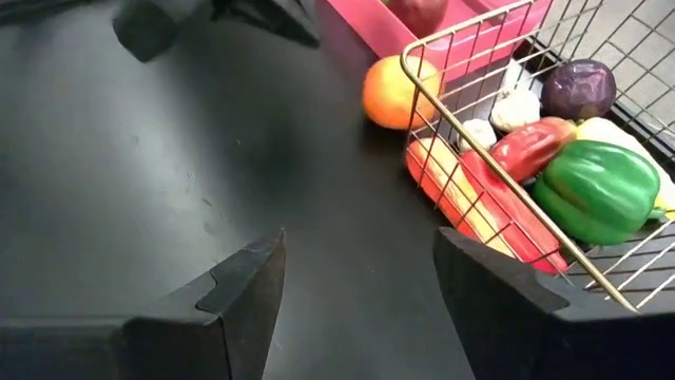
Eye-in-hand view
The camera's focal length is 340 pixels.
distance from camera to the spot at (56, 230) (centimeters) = 28.4
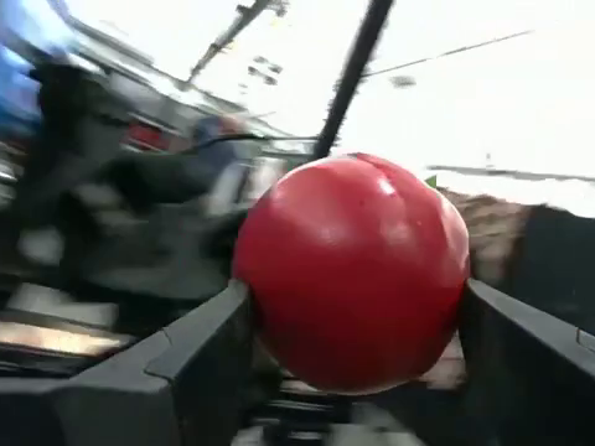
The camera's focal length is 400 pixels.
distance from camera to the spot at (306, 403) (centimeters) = 73.4
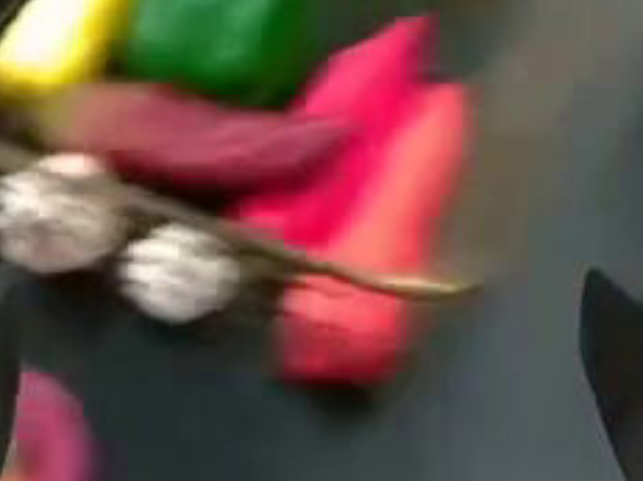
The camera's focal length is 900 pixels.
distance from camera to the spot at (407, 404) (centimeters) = 32.1
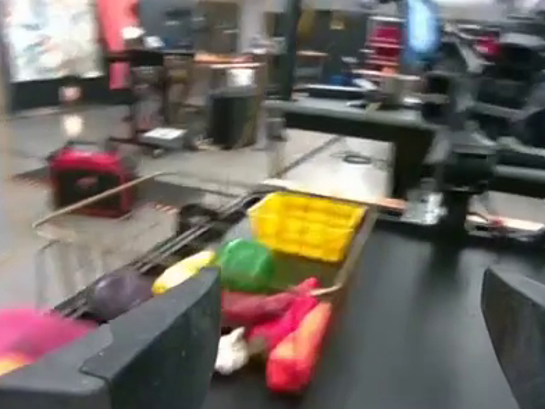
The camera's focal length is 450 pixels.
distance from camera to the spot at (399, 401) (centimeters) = 39.4
